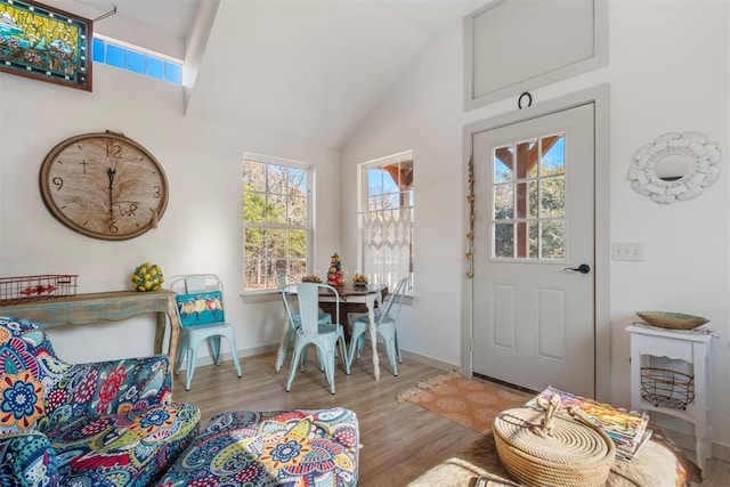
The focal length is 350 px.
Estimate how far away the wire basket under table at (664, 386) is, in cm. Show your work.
Edges: (640, 388), (694, 388)
Real span: about 31.8 cm
Span in the image = 694 - 640 = 54 px
Distance = focal length * real span / span in the image = 350 * 31.8 / 54 = 206.1 cm
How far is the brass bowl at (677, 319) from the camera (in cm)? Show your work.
Edges: (636, 315), (709, 321)
Real span: about 40.1 cm
Span in the image = sqrt((709 - 636)^2 + (321 - 315)^2) = 73 px
Distance = focal length * real span / span in the image = 350 * 40.1 / 73 = 192.3 cm
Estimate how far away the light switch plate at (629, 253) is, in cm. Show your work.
Edges: (611, 251), (644, 251)
Real span: about 21.2 cm
Span in the image = 644 - 611 = 33 px
Distance = focal length * real span / span in the image = 350 * 21.2 / 33 = 224.8 cm
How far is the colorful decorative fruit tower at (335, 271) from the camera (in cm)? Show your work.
Edges: (335, 252), (335, 286)
Real span: about 34.1 cm
Span in the image = 286 - 252 = 34 px
Distance = focal length * real span / span in the image = 350 * 34.1 / 34 = 351.0 cm
